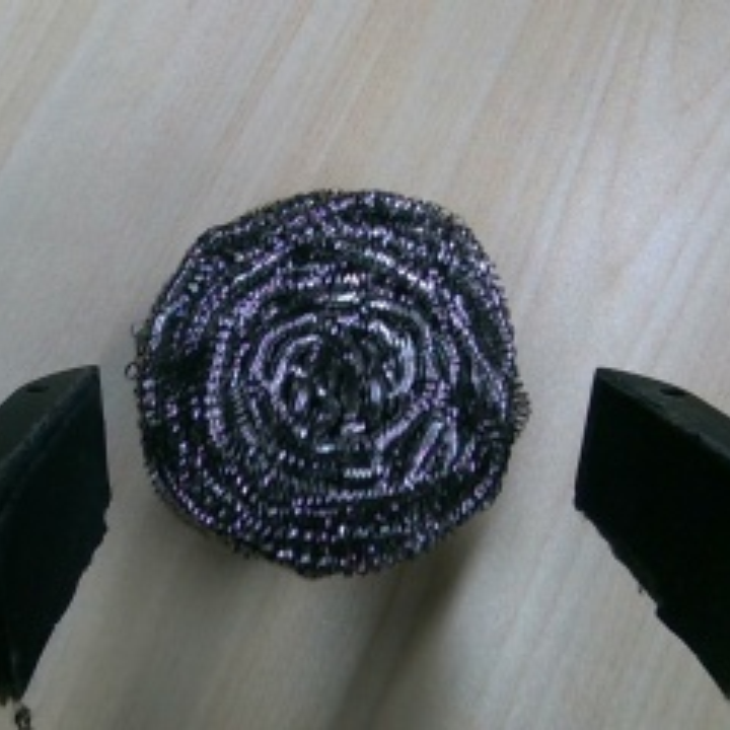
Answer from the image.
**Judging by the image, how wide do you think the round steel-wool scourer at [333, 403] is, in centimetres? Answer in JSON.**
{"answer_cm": 5.3}

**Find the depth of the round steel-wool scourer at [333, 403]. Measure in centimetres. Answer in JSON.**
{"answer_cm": 8.7}

